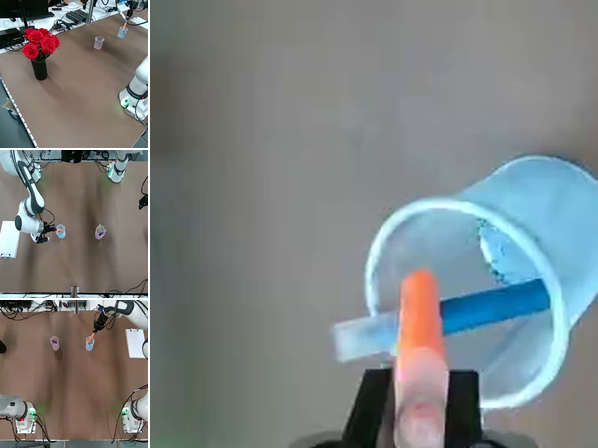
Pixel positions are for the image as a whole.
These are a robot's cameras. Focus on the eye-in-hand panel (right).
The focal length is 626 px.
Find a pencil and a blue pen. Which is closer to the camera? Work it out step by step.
Pencil: at (418, 340), depth ≈ 16.8 cm
Blue pen: at (478, 311), depth ≈ 22.1 cm
Compare the depths: 16.8 < 22.1
Answer: pencil
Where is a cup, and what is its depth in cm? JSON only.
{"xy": [568, 228], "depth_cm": 26.0}
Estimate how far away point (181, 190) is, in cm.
46.1
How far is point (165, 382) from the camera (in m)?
0.533
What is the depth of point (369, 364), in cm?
41.0
